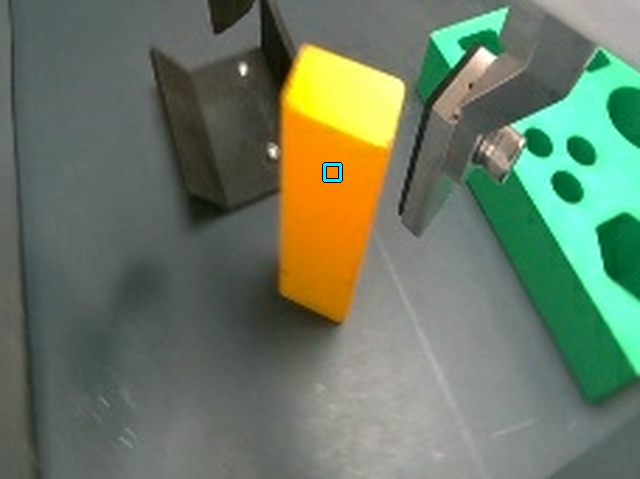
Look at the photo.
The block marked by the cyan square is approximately 5 cm in width.
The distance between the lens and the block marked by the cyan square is 21 cm.
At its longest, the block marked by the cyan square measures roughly 15 cm.
